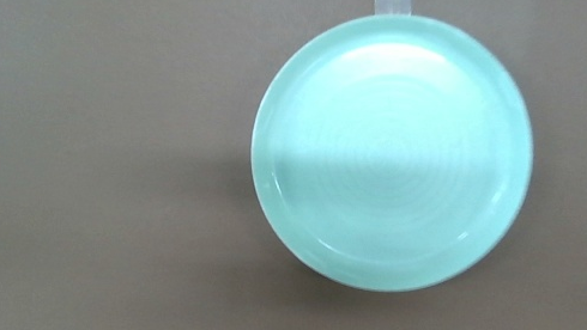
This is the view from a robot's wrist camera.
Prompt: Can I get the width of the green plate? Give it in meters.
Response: approximately 0.18 m

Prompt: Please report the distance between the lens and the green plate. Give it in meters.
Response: approximately 0.32 m

